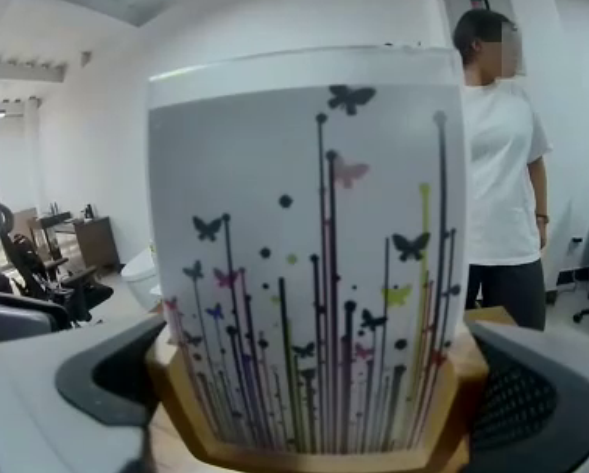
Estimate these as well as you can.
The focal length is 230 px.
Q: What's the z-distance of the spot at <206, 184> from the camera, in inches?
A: 3.1 in
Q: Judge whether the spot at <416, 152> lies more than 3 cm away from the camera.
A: yep
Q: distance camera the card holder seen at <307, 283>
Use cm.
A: 8.1 cm
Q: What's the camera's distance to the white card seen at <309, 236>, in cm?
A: 7.7 cm
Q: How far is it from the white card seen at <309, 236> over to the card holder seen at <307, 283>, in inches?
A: 0.7 in
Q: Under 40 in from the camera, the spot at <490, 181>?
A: yep
